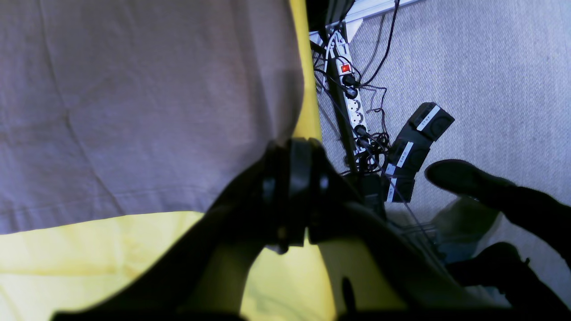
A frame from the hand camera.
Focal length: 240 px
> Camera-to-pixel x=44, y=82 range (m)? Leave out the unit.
0.172
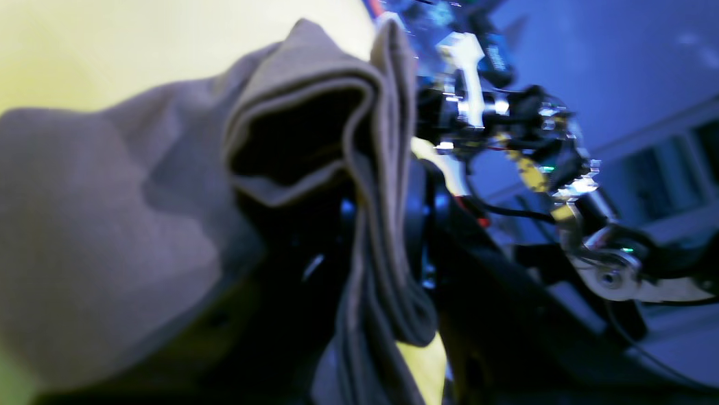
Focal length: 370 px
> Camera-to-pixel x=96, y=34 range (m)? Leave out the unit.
0.168
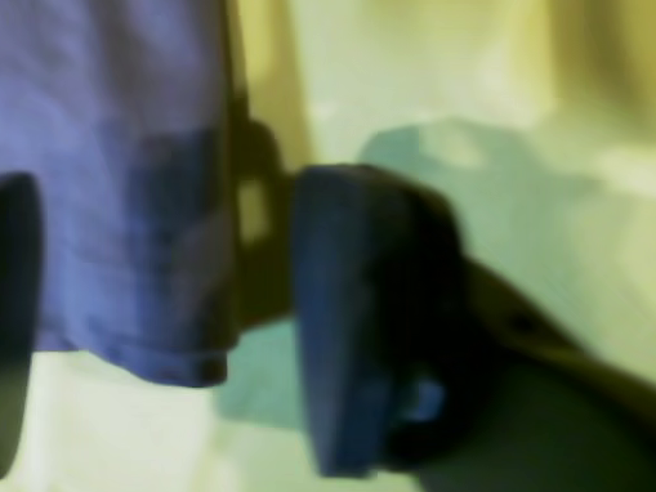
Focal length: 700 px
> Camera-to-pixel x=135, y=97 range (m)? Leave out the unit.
0.149
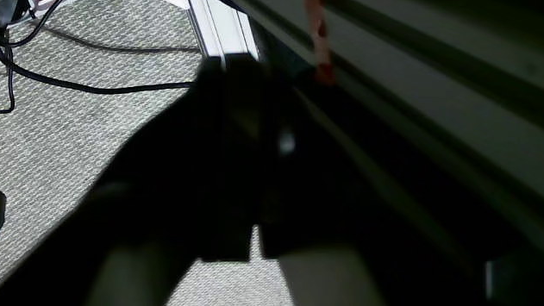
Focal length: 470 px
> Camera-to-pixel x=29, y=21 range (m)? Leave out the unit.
0.530
